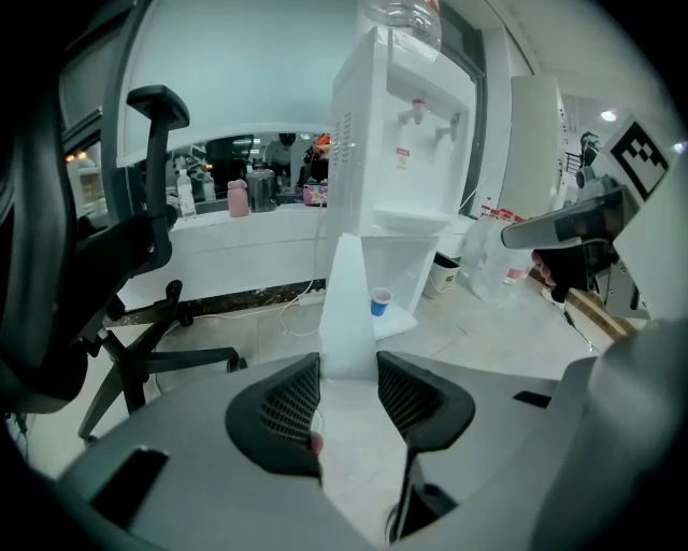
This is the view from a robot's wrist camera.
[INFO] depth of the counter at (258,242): 53.5cm.
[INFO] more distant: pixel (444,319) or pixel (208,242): Pixel (444,319).
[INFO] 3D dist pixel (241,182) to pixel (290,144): 45.1cm.
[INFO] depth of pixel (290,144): 72.4cm.
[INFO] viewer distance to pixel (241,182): 48.5cm.
